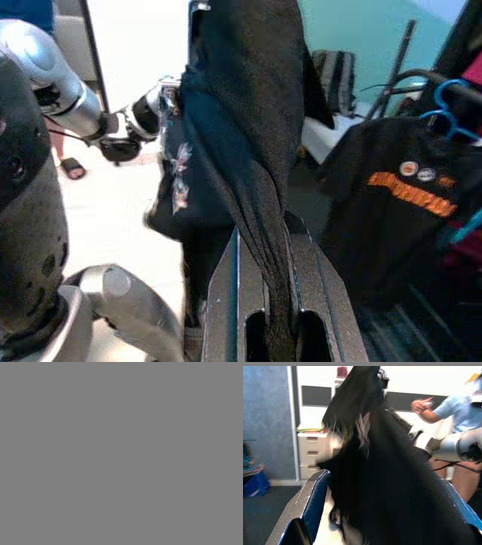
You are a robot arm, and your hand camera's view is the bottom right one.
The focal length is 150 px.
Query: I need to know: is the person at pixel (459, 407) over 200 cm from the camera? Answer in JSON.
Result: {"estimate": false}
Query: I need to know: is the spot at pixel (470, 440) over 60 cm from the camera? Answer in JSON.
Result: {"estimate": false}
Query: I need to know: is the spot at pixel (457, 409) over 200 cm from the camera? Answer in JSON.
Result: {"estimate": false}
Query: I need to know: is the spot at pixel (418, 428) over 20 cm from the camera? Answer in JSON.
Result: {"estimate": true}
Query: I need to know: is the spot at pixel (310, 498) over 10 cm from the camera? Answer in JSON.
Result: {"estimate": false}
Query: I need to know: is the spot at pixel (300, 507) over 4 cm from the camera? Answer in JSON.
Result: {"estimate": true}
